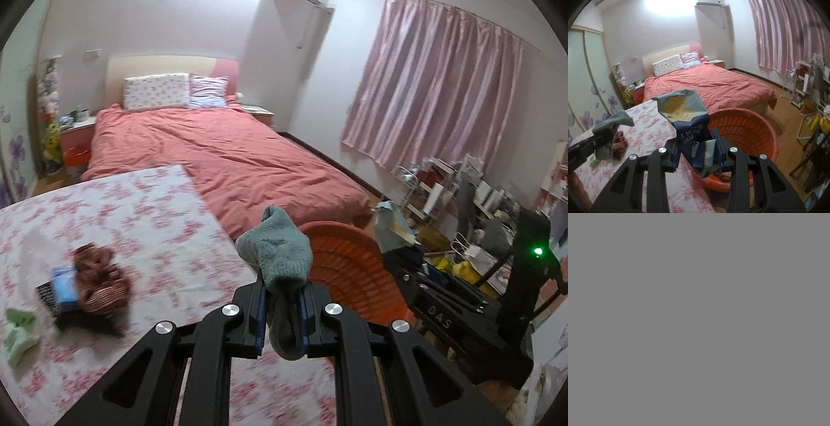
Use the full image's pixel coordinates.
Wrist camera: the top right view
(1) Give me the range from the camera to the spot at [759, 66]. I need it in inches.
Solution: 83.7 inches
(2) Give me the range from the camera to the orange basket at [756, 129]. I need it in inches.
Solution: 12.5 inches
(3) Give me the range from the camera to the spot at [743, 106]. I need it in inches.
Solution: 31.6 inches
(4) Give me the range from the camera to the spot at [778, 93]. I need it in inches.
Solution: 62.7 inches
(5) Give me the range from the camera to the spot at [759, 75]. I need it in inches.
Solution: 88.7 inches
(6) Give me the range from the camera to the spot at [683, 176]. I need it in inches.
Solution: 7.4 inches
